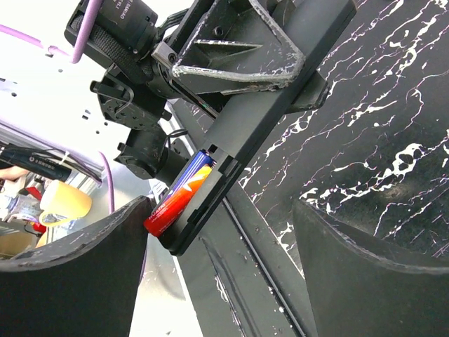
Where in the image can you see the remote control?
280,98
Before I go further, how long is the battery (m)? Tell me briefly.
It's about 0.048 metres long.
